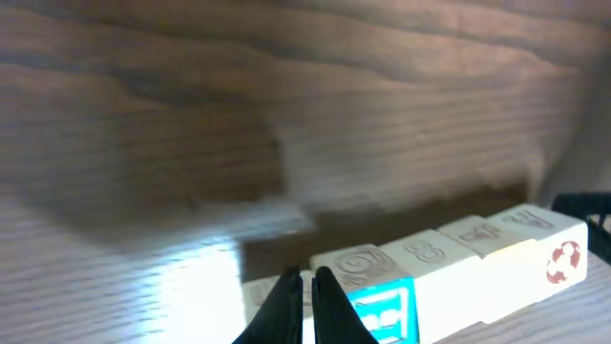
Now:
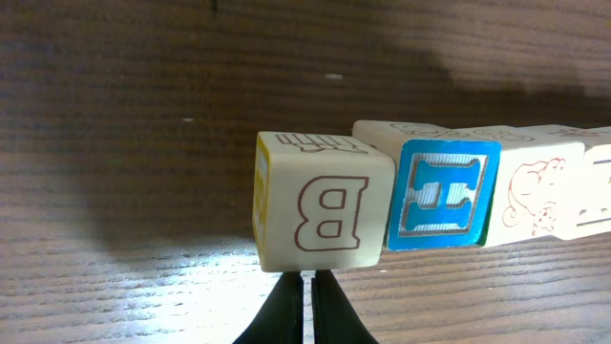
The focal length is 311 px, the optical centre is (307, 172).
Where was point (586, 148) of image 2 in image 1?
[482, 257]
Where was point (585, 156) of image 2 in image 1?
[484, 263]
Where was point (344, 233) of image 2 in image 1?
out of view
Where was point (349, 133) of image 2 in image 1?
[311, 265]
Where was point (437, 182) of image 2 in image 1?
[374, 314]
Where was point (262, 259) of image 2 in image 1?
out of view
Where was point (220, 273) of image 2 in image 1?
out of view
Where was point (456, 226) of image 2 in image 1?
[396, 338]
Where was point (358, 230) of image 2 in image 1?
out of view
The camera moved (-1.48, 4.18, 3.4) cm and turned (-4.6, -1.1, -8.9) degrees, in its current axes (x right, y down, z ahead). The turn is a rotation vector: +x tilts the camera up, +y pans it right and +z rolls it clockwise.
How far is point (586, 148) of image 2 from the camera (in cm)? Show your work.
In image 1: (482, 257)
Lens distortion: small
With the camera's turn undone = (482, 257) rotated by (4.6, 1.1, 8.9) degrees = (473, 258)
Shift in x = 473 - 586 = -113 px
Pixels from centre = 473 - 307 = 166 px
Depth = (focal length * move right - pixels from centre * move ahead) / shift = (311 * (-1.48) - 166 * 3.4) / (-113) = (-460.28 - 564.4) / (-113) = -1024.68 / (-113) = 9.1 cm
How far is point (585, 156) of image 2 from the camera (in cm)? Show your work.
In image 1: (484, 263)
Lens distortion: small
With the camera's turn undone = (484, 263) rotated by (4.6, 1.1, 8.9) degrees = (474, 264)
Shift in x = 474 - 585 = -111 px
Pixels from centre = 474 - 307 = 167 px
Depth = (focal length * move right - pixels from centre * move ahead) / shift = (311 * (-1.48) - 167 * 3.4) / (-111) = (-460.28 - 567.8) / (-111) = -1028.08 / (-111) = 9.3 cm
